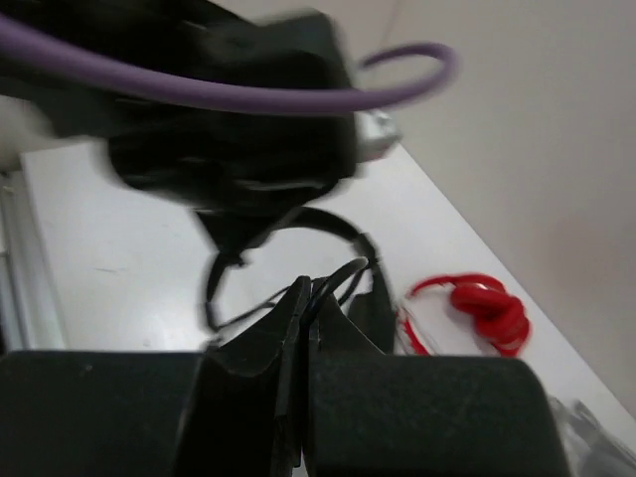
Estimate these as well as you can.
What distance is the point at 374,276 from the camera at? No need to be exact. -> Approximately 35 cm.
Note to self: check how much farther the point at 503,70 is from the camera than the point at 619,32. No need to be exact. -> by 14 cm
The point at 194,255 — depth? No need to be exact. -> It's about 59 cm away.
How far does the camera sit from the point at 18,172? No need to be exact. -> Looks like 61 cm.
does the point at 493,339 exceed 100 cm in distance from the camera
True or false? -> False
